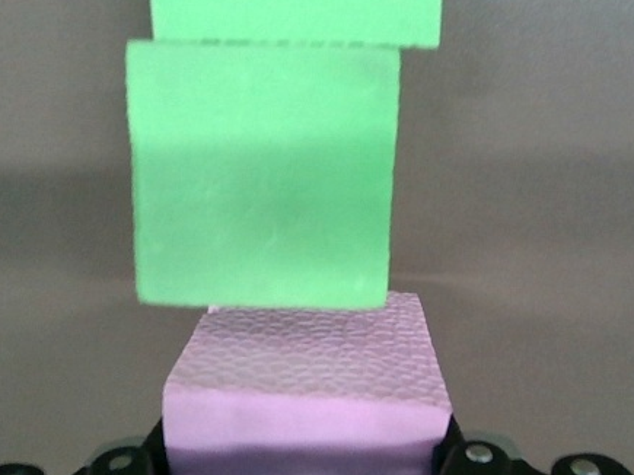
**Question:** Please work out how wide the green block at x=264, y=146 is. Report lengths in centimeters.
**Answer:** approximately 5.8 centimeters

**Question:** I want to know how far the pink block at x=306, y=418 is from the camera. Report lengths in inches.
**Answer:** approximately 4.2 inches

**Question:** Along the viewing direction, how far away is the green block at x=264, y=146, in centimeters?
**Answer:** approximately 12.6 centimeters

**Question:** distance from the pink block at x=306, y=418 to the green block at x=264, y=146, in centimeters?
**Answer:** approximately 5.8 centimeters

